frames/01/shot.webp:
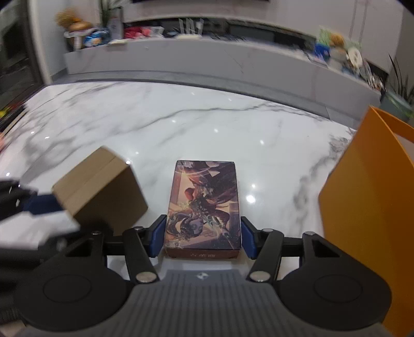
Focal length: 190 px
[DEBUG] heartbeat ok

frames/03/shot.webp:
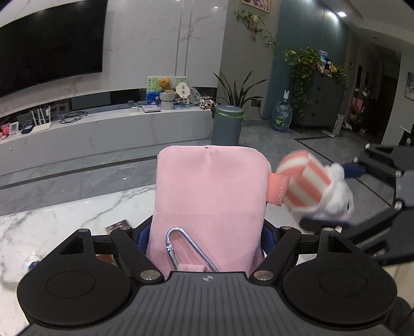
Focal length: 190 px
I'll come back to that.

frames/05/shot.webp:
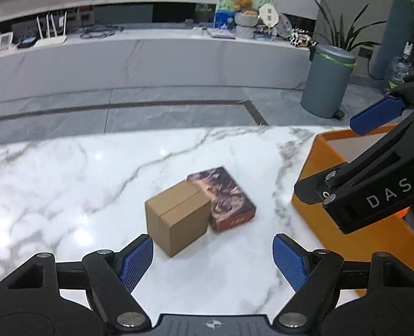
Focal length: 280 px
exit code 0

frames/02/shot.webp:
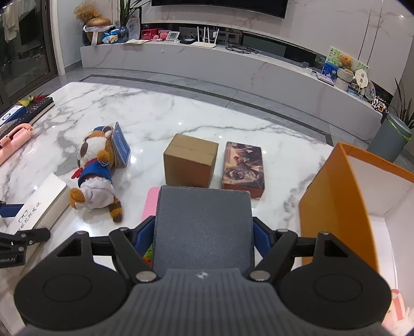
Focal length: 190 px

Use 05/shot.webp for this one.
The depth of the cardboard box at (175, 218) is 27 centimetres.
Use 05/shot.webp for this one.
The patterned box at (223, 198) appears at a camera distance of 34 centimetres.
